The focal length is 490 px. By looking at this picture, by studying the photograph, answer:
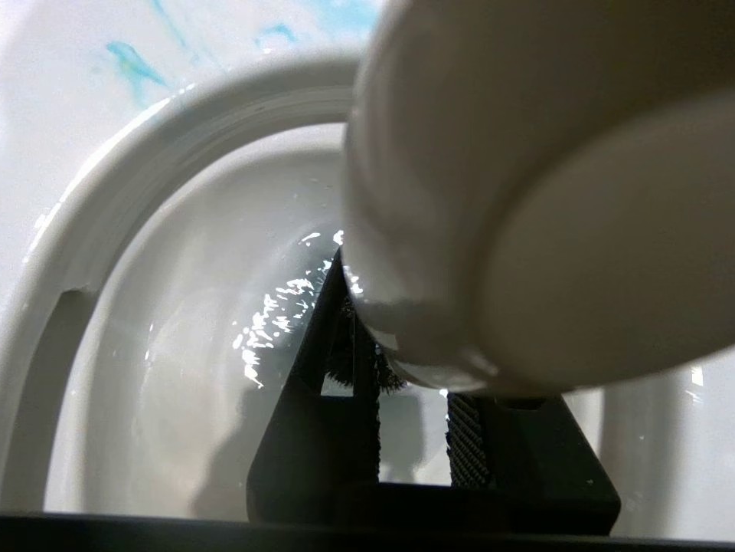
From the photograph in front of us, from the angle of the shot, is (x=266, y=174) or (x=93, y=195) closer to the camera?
(x=93, y=195)

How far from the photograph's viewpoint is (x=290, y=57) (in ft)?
0.70

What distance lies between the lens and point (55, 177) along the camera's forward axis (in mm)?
192

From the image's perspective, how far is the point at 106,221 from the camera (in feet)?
0.72

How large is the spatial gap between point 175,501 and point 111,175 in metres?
0.19

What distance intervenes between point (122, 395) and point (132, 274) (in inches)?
2.68

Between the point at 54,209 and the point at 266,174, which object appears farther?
the point at 266,174

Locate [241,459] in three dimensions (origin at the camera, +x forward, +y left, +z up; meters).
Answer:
(0.321, 0.083, -0.120)

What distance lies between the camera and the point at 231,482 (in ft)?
1.02

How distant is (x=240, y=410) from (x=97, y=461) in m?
0.09

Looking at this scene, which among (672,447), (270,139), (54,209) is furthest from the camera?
(270,139)

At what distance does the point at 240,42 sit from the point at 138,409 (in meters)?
0.20

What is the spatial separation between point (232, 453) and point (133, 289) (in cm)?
12.7

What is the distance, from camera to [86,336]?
0.808ft

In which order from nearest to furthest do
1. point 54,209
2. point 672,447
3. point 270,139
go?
point 54,209
point 672,447
point 270,139

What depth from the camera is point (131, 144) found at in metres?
0.20

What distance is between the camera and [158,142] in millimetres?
215

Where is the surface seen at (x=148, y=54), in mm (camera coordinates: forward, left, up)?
(202, 91, 92)

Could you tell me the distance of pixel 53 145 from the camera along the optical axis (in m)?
0.19

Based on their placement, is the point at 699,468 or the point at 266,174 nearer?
the point at 699,468

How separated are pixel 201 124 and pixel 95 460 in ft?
0.59

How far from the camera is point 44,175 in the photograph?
0.19m

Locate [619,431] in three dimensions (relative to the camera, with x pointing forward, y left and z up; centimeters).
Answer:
(25.5, -12.9, -8.0)
